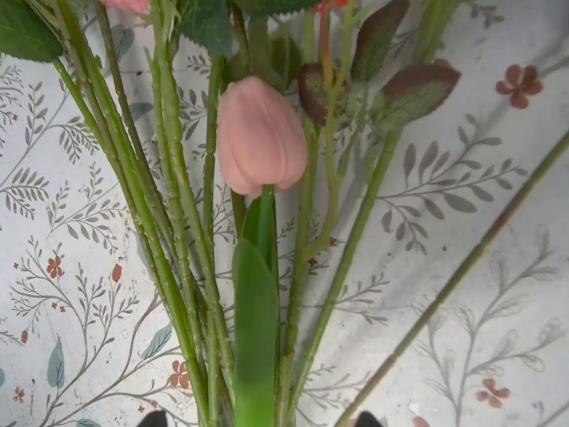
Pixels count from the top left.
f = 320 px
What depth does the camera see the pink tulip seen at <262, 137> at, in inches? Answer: 4.6 inches
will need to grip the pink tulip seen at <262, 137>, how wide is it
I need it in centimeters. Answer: 3.3 centimeters
